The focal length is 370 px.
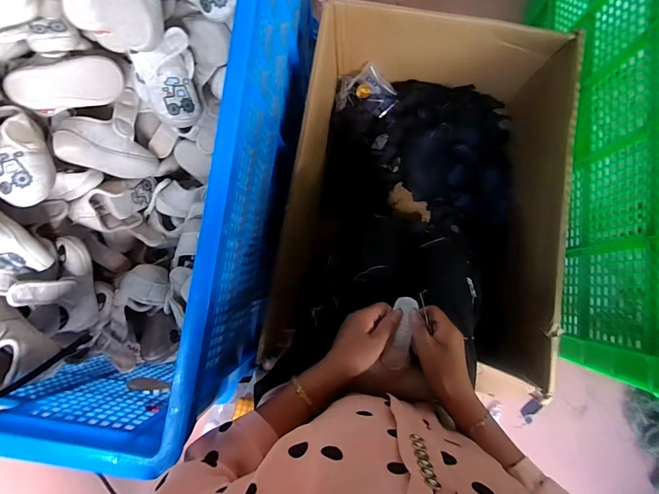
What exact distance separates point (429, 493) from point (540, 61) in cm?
85.2

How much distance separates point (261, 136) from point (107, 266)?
1.243 ft

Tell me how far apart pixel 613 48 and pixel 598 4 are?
0.357 ft

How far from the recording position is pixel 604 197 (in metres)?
0.599

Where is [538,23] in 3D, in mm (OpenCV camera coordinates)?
(501, -535, 878)

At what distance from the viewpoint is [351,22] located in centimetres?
74.9

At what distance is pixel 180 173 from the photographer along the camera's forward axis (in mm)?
706

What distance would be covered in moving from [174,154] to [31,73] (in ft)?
0.718

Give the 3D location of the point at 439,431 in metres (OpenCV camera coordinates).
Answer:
(0.118, 0.197, 0.394)

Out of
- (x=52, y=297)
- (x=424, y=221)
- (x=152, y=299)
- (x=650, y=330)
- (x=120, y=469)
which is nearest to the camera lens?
(x=120, y=469)

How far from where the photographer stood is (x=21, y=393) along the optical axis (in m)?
0.501

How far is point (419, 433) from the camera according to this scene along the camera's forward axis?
34.7 cm

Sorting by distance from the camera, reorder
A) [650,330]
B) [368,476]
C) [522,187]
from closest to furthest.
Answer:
[368,476], [650,330], [522,187]

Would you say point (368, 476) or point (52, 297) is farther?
point (52, 297)

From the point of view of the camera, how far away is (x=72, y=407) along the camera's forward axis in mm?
477

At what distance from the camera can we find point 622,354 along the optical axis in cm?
52.3

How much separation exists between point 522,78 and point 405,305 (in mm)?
663

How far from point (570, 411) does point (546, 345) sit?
39.0 cm

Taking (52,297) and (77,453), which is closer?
(77,453)

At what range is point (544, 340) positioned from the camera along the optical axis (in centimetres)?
65.7

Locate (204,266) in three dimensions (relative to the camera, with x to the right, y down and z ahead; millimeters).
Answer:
(-135, 21, 404)

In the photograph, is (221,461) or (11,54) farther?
(11,54)

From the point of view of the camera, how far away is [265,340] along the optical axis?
652 millimetres
